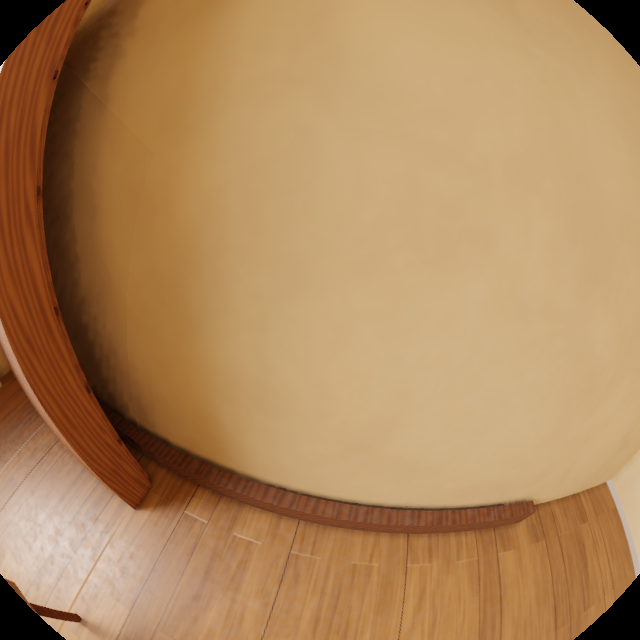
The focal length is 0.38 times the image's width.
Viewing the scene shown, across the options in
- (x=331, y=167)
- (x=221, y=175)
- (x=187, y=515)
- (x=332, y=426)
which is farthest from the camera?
(x=187, y=515)

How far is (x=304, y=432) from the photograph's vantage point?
68.5cm

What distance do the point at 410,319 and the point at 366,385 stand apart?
0.638 feet

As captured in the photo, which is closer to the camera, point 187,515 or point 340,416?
point 340,416

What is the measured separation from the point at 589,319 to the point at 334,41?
85.7cm

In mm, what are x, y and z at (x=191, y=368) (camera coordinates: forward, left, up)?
(668, 390, -147)

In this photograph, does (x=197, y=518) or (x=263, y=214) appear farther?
(x=197, y=518)

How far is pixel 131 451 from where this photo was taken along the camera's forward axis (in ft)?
3.166

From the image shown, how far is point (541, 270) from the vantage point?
1.177ft

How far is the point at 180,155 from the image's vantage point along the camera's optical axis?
0.401m

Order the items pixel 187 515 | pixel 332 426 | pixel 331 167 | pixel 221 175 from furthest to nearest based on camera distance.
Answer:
1. pixel 187 515
2. pixel 332 426
3. pixel 221 175
4. pixel 331 167

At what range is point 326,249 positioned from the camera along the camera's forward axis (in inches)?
17.49

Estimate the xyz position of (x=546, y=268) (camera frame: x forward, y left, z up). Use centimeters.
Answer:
(35.3, -47.6, 10.8)

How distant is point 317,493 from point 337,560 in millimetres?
345

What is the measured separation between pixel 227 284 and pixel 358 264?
287mm

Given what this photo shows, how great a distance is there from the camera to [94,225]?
0.523 meters

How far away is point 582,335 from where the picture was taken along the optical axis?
1.243ft

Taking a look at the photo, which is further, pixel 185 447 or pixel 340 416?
pixel 185 447

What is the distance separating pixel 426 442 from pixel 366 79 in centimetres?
88.8

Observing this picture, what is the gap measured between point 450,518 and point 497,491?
247 millimetres

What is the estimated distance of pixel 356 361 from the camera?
538mm

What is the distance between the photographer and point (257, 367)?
604 millimetres

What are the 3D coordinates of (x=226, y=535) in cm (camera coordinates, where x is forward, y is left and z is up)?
(72.9, 41.0, -94.4)
